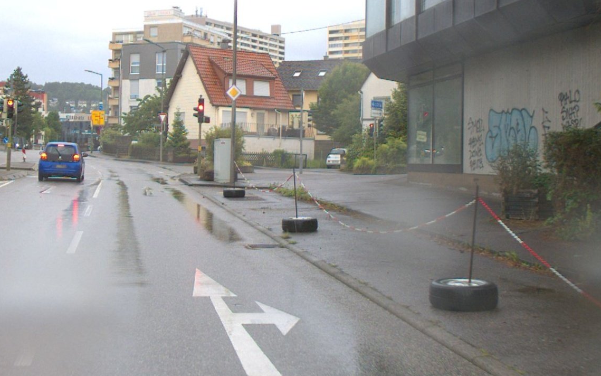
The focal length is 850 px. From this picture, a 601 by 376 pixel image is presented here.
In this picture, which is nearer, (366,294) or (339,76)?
(366,294)

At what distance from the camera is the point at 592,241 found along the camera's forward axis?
12413 mm

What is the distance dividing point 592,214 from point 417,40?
11509mm

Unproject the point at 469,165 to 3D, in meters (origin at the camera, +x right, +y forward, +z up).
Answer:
(4.50, 23.13, 0.58)

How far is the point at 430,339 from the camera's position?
22.9 feet

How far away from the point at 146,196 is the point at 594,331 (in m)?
17.4

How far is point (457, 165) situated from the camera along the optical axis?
78.6 ft

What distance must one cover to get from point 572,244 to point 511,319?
476 centimetres

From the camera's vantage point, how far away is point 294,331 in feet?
22.7

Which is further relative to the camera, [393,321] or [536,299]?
[536,299]

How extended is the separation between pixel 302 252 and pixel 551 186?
449cm

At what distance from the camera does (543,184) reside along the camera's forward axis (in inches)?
619

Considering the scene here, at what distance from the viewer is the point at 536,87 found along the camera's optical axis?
64.1ft

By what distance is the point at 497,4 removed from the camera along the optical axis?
59.7 ft

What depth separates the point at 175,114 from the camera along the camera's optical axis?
7118cm

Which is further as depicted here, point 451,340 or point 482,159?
point 482,159

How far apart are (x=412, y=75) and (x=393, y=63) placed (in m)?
1.39

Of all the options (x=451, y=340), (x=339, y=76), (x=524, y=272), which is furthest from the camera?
(x=339, y=76)

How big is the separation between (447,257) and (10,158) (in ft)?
98.5

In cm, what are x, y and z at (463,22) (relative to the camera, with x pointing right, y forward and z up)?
(381, 2017, 369)

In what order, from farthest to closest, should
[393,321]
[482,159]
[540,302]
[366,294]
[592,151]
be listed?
[482,159]
[592,151]
[366,294]
[540,302]
[393,321]

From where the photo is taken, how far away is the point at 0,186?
25729mm

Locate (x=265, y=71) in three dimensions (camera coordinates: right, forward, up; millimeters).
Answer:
(-2931, 70325, 9192)
